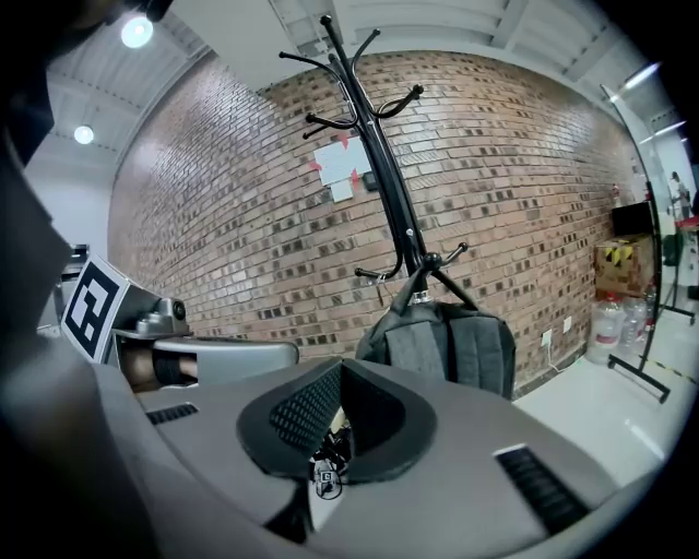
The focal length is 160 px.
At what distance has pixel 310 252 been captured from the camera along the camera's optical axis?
0.728 m

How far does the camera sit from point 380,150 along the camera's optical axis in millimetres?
269

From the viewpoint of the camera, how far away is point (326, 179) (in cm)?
67.7

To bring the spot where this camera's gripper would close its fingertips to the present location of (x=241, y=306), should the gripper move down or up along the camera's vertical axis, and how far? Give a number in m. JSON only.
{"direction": "down", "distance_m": 0.101}

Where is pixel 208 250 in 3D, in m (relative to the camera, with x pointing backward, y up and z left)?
(-0.836, 0.173, 0.849)

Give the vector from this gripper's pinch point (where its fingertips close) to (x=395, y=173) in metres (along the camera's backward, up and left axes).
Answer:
(-0.164, 0.250, -0.100)

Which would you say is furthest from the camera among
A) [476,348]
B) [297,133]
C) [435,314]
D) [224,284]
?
[224,284]

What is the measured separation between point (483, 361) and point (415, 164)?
766mm

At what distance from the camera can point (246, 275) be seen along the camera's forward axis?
80.2 cm

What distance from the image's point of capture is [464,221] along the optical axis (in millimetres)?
603

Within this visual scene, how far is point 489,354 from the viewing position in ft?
0.545

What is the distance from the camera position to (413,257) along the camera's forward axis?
0.270 m

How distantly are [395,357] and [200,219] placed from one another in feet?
4.199

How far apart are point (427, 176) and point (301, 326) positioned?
90.5cm

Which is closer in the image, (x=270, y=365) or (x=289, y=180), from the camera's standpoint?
(x=270, y=365)

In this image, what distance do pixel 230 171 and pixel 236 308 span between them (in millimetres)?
806

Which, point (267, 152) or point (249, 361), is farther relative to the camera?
point (267, 152)

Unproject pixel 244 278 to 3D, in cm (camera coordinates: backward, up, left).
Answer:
(-80.6, -0.1, 54.8)

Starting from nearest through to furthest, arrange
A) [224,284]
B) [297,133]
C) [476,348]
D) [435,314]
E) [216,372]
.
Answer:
[216,372] < [476,348] < [435,314] < [297,133] < [224,284]

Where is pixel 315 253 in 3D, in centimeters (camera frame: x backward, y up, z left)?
(-72.5, 11.1, 13.9)

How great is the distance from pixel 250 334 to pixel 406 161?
1190 millimetres

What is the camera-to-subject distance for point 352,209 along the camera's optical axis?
67.7 cm

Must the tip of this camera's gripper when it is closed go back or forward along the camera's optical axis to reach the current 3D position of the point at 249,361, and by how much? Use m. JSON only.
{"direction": "back", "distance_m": 0.020}

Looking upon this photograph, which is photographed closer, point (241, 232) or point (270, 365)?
point (270, 365)

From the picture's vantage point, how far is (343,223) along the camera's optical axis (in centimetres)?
69.0

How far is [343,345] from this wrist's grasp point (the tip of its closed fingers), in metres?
0.698

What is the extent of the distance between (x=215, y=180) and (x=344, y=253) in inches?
37.54
